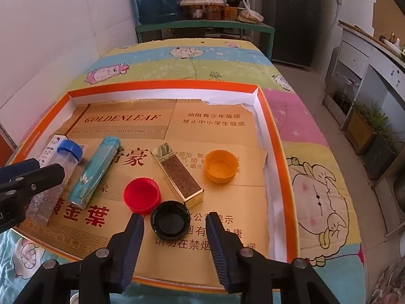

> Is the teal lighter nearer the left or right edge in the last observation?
Left
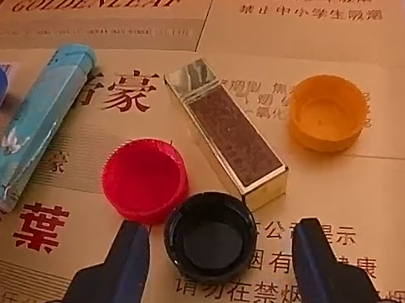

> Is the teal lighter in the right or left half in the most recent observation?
Left
